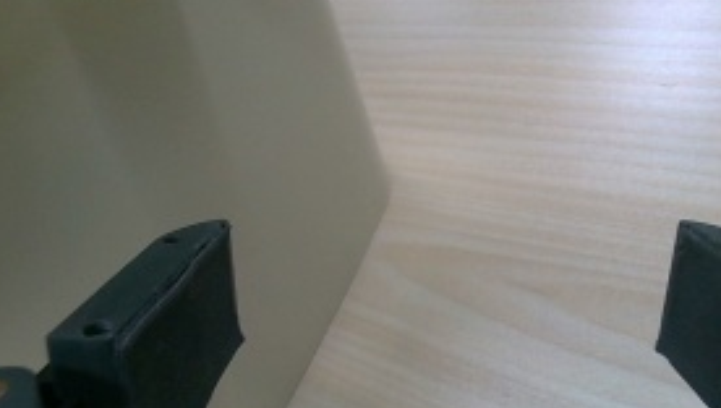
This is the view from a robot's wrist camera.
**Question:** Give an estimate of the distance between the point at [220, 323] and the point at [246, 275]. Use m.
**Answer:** around 0.041 m

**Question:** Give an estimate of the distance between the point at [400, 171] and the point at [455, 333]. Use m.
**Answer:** around 0.072 m

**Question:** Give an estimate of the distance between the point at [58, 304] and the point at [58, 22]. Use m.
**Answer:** around 0.041 m

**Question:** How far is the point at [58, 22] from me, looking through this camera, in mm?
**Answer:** around 79 mm

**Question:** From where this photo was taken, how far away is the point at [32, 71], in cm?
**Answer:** around 7.8 cm

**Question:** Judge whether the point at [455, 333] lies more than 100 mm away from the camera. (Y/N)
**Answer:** Y

